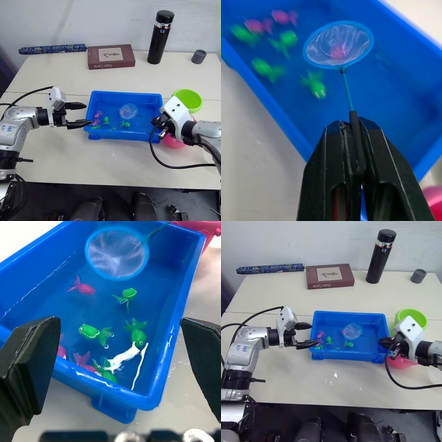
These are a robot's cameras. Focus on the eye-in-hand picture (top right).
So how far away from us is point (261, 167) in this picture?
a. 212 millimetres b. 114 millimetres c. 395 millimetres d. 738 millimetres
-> a.
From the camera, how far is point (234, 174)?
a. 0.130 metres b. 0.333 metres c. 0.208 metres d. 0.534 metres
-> c.
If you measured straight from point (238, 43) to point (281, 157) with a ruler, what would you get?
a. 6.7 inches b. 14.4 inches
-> a.
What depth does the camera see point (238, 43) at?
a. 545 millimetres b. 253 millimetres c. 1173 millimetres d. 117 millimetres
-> b.
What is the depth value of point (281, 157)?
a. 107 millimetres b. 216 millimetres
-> b.
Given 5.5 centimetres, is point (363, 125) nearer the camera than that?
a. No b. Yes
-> a.
